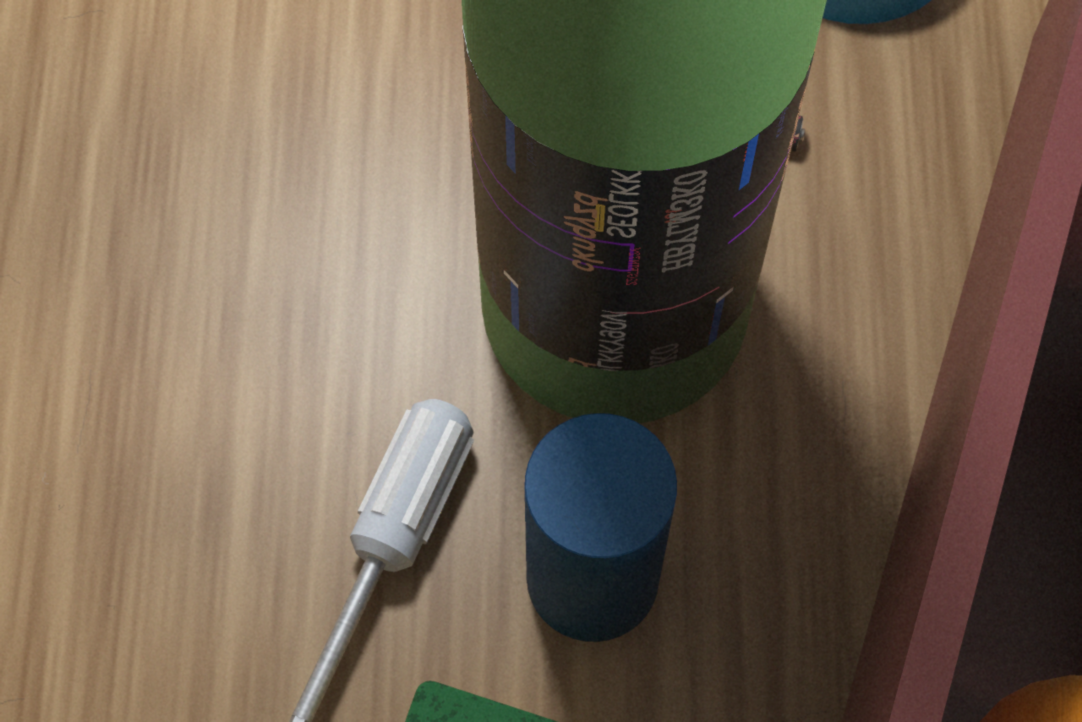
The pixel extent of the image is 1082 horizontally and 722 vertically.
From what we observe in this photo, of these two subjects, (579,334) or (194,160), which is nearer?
(579,334)

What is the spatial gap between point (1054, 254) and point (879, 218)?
139 mm

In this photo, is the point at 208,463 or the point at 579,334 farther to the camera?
the point at 208,463

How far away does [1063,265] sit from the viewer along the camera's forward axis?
56.9 cm

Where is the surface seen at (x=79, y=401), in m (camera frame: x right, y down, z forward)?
(-0.128, 0.011, 0.557)

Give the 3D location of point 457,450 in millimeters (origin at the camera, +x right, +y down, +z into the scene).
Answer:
(-22, 24, 536)

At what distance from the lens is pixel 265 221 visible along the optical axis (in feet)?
1.90

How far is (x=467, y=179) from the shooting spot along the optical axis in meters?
0.58

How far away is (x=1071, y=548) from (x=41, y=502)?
0.913 feet

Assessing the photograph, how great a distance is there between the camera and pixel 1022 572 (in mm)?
535

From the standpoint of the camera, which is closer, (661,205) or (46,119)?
(661,205)

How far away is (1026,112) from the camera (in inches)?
21.07

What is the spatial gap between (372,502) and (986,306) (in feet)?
0.55

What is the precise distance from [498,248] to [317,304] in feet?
0.32

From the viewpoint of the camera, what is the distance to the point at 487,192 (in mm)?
469

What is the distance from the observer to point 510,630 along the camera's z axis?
53.2 centimetres

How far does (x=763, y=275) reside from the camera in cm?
57.1

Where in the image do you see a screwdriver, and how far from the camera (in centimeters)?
[395, 520], 52.4 centimeters
